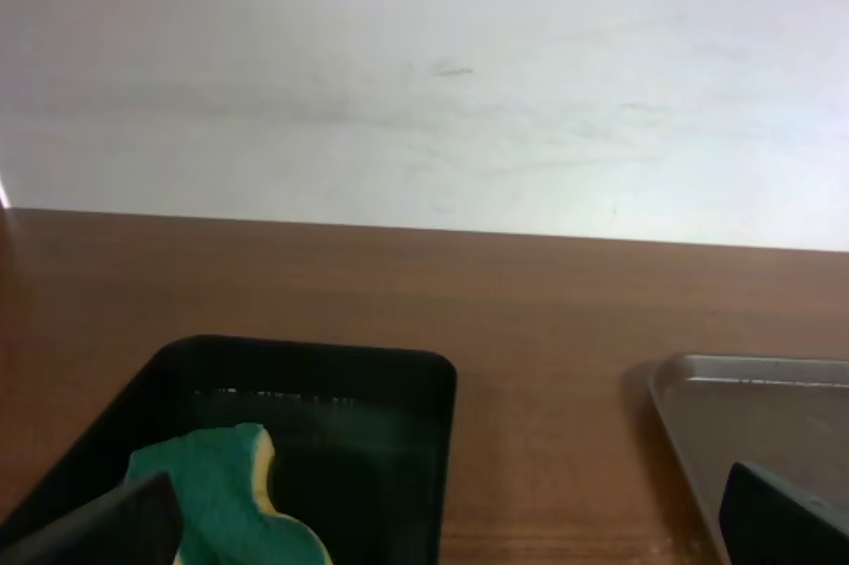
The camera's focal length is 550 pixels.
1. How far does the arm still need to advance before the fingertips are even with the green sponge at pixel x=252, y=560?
8.9 centimetres
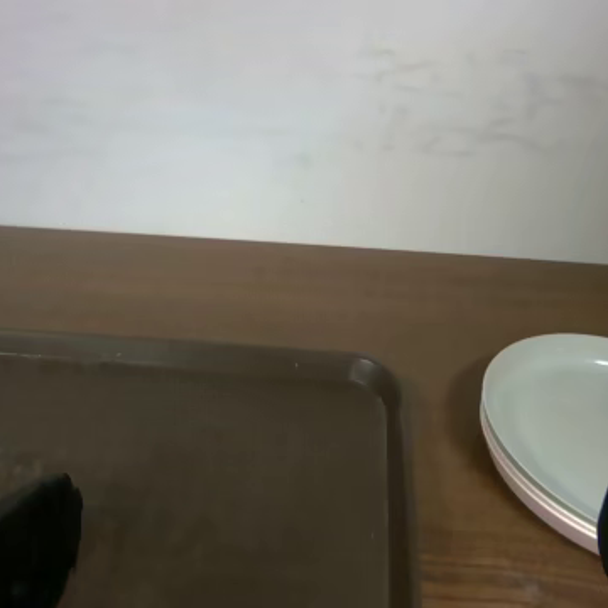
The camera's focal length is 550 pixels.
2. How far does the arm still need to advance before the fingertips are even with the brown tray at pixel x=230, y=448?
20.1 centimetres
